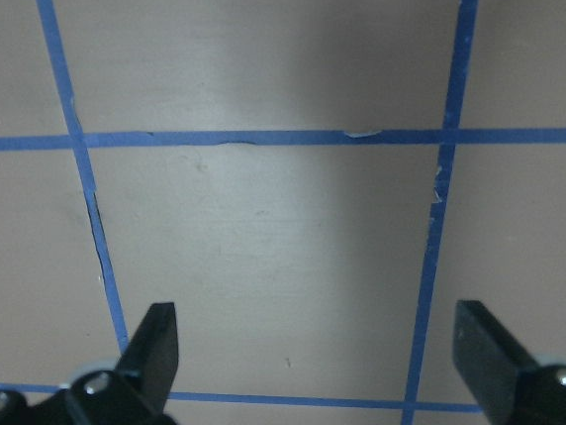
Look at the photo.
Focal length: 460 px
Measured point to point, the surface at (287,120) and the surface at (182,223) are 106 millimetres apart.
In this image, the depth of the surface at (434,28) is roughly 257 millimetres.
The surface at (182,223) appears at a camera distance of 328 millimetres.
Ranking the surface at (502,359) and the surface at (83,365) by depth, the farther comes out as the surface at (83,365).
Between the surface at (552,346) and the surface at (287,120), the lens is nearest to the surface at (287,120).
